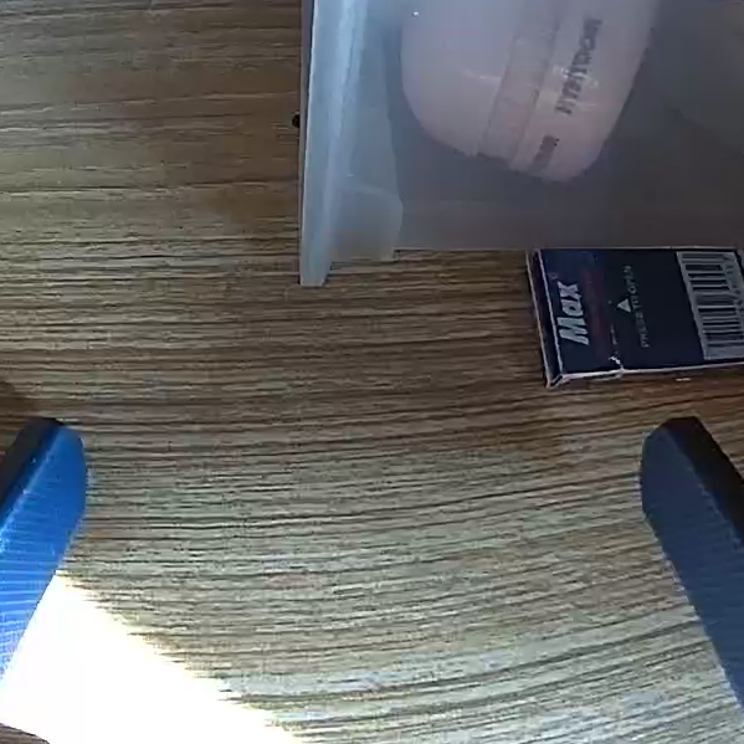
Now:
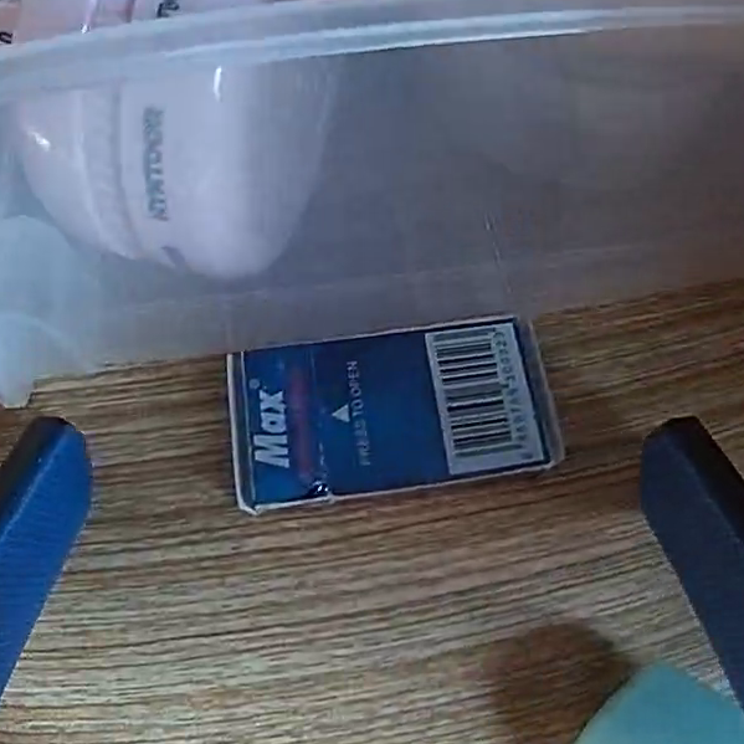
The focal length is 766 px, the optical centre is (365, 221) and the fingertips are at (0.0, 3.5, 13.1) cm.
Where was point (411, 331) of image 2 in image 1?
[663, 248]
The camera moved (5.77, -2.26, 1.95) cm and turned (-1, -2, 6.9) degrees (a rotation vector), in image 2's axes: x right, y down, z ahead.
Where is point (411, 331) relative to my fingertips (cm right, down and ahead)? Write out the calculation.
In image 1: (663, 248)
Lens distortion: large, but it has little effect on this depth
Without the rotation = (663, 248) rotated by (1, 2, -6.9) degrees = (694, 197)
Parallax in x = 694 − 411 = 283 px
Pixels from centre = 694 − 365 = 329 px
Depth = (focal length × move right − pixels from centre × move ahead) / parallax = (766 × 5.77 − 329 × 1.95) / 283 = (4419.82 − 641.55) / 283 = 3778.27 / 283 = 13.4 cm
Right of the camera = (x − centre x) × depth / focal length = (411 − 365) × 13.4 / 766 = 0.8 cm
Down from the camera = (y − centre y) × depth / focal length = (331 − 221) × 13.4 / 766 = 1.9 cm
Offset = (right, down, depth) − fingertips = (0.8, 1.9, 13.4) − (0.0, 3.5, 13.1) = (0.8, -1.6, 0.3) cm
Between the fingers? maybe
